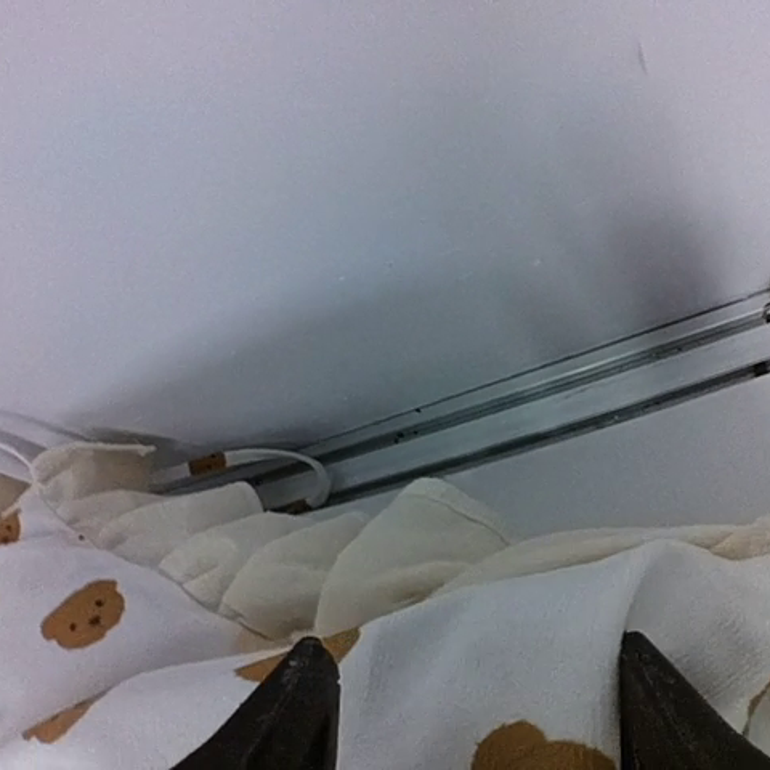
Say the depth of the metal rail seen at 576,409.
Answer:
0.308 m
How far across, left or right, is the metal rail seen at 576,409 from the jaws?
Answer:
0.061 m to the right
